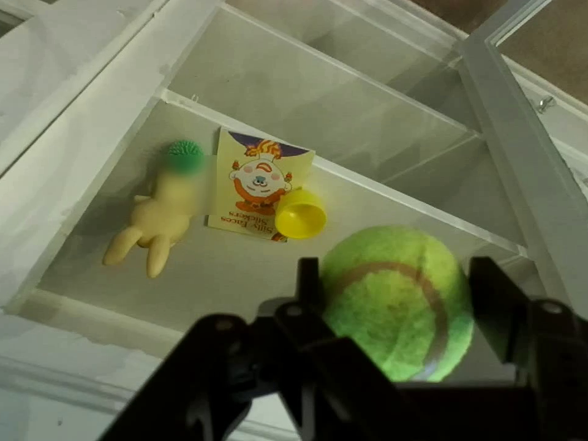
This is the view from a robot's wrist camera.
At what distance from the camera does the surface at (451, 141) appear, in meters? 0.774
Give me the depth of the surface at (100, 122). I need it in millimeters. 358
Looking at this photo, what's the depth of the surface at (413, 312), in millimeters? 143
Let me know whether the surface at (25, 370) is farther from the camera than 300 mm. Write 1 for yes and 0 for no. 0
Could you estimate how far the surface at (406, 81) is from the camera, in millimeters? 993
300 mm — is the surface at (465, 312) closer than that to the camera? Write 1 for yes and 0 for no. 1
